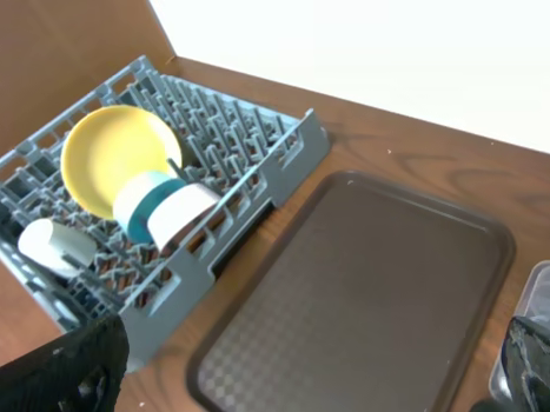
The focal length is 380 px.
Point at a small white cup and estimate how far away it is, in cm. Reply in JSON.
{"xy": [54, 245], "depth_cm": 56.3}
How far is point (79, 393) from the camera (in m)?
0.082
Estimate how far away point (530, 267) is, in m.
0.491
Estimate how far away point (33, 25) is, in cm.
75.2
